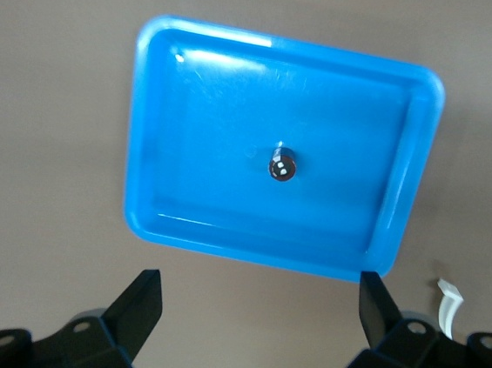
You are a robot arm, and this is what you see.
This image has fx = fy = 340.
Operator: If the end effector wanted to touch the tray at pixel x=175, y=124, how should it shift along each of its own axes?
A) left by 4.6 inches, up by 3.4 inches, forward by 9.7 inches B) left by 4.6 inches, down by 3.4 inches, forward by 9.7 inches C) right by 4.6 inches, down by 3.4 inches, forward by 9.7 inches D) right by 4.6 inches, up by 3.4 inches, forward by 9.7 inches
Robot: A) left by 4.6 inches, up by 3.4 inches, forward by 9.7 inches
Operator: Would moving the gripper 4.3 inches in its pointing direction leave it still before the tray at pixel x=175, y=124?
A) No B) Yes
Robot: B) Yes
